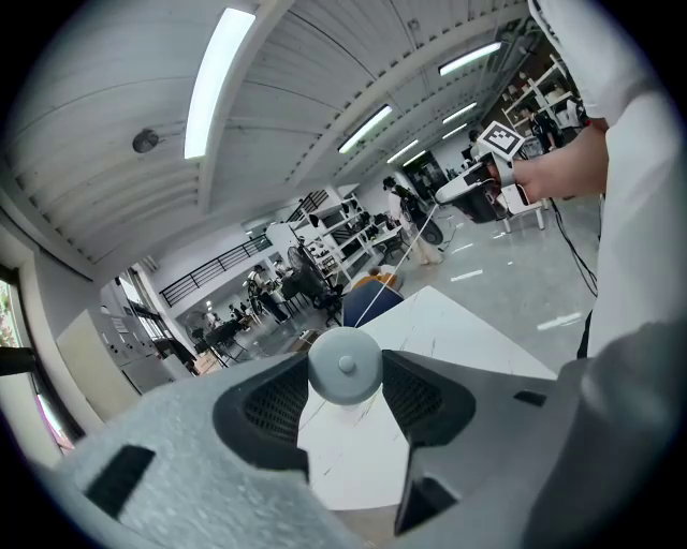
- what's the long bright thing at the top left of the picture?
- a ceiling strip light
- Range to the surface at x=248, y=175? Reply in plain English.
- Estimated at 2.18 metres.
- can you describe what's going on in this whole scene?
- it's a fisheye view of a big workshop-like room with a white corrugated ceiling, long strip lights and a shiny grey floor. a gripper holds something round and pale over a white marble-look surface, and someone's arm with another device reaches in from the right. there are shelves, equipment and a few people further back.
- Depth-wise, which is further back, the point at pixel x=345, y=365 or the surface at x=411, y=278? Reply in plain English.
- The surface at x=411, y=278.
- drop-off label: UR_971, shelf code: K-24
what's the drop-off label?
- UR_971
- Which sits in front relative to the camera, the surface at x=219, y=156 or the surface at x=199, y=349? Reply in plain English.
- The nearer one is the surface at x=219, y=156.
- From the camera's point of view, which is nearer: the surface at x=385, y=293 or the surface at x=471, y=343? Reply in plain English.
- It looks like the surface at x=471, y=343 is nearer.
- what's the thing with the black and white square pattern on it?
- it's a square marker tag attached to a device by someone's hand.
